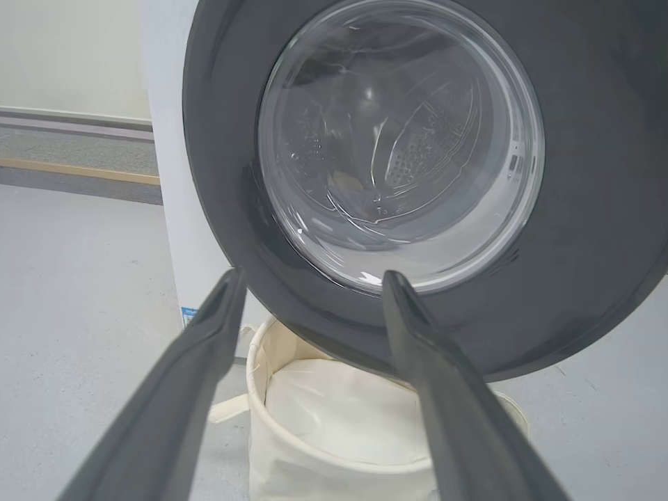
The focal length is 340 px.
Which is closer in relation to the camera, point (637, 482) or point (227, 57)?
point (227, 57)

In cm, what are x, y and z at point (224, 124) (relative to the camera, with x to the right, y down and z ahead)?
(-12.1, -14.0, 37.6)

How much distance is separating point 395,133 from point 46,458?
690mm

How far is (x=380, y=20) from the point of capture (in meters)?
0.366

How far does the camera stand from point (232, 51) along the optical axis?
0.343 meters

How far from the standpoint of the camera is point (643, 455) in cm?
61.6

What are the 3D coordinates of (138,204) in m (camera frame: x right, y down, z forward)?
(-0.653, -0.153, 1.132)

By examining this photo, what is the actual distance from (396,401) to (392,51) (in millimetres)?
490

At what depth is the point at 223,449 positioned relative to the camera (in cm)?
53.8

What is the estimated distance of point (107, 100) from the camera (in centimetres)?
122.1

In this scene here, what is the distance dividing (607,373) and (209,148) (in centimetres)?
94.7

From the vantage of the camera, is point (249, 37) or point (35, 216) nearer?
point (249, 37)

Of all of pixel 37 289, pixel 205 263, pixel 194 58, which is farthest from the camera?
pixel 37 289

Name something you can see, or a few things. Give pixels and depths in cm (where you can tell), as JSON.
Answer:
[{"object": "door glass", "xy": [400, 140]}, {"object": "basket", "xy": [299, 473], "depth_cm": 38.0}]

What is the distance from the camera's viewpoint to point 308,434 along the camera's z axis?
48.4 centimetres

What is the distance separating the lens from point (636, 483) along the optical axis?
570 millimetres

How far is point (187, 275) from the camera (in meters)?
0.530

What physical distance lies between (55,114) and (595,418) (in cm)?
188.5
